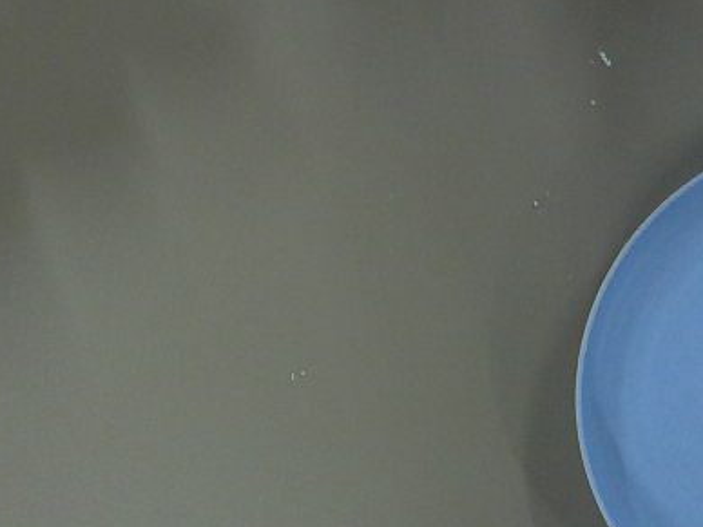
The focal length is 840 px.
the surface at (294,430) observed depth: 15.3 in
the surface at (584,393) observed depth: 14.5 in
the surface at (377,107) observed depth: 15.5 in
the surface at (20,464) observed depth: 15.5 in
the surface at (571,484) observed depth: 15.1 in
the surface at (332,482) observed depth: 15.3 in
